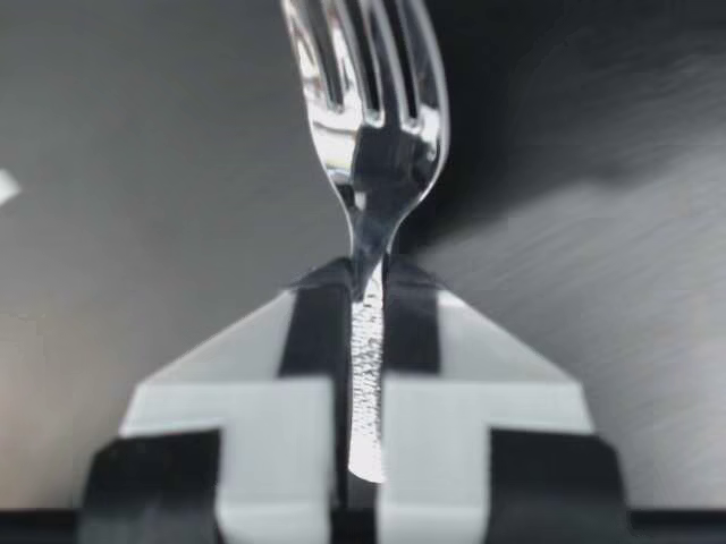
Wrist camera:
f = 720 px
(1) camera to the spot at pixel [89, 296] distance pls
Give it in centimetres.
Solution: About 20.1 cm
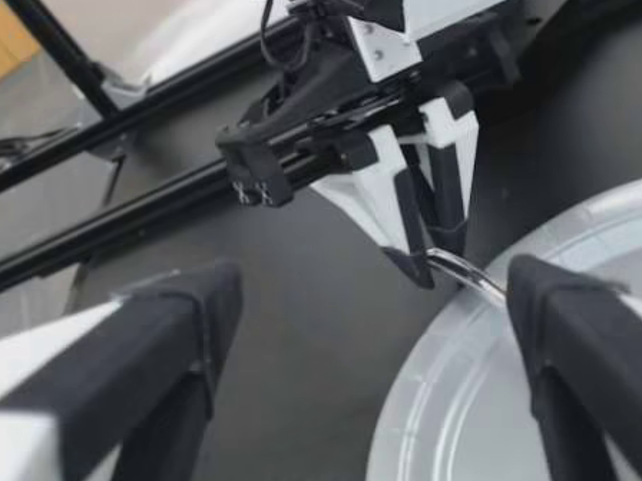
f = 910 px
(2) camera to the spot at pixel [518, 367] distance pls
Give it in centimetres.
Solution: About 40.4 cm
